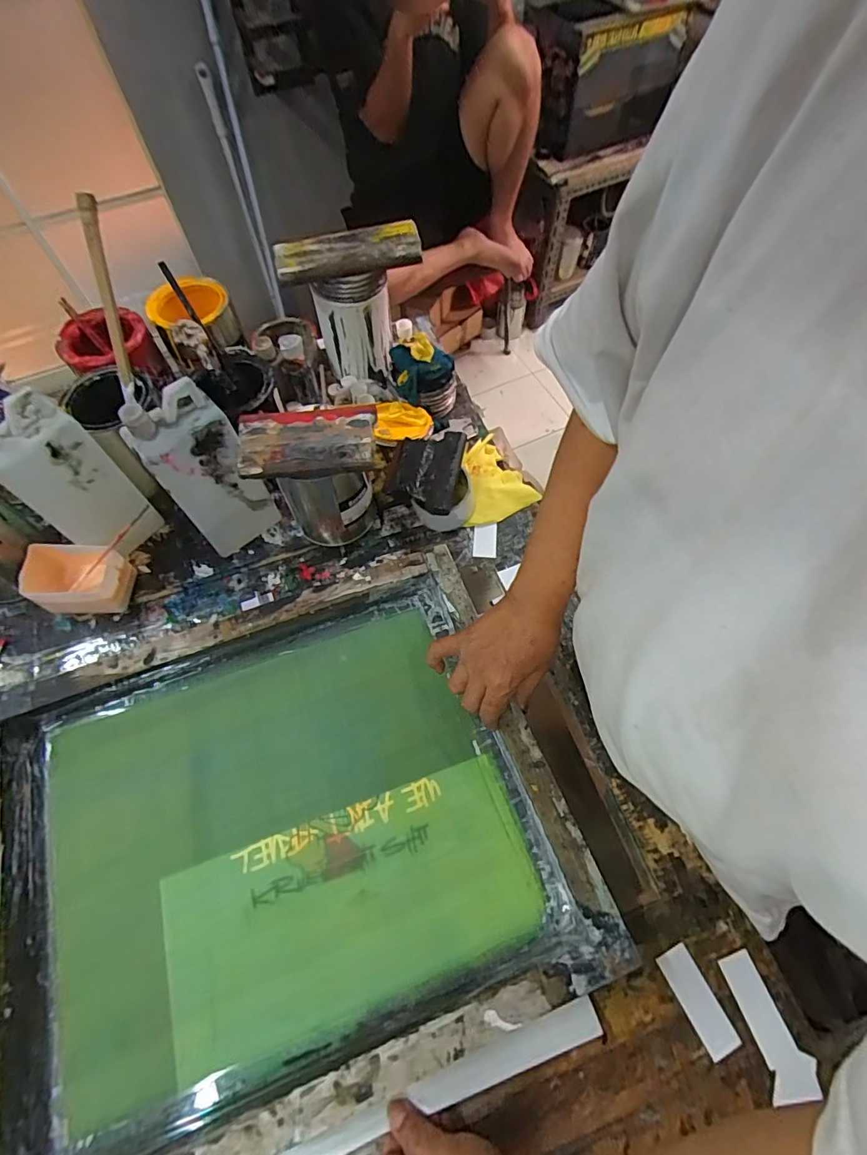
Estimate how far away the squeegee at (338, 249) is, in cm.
66.9
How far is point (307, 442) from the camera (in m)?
0.531
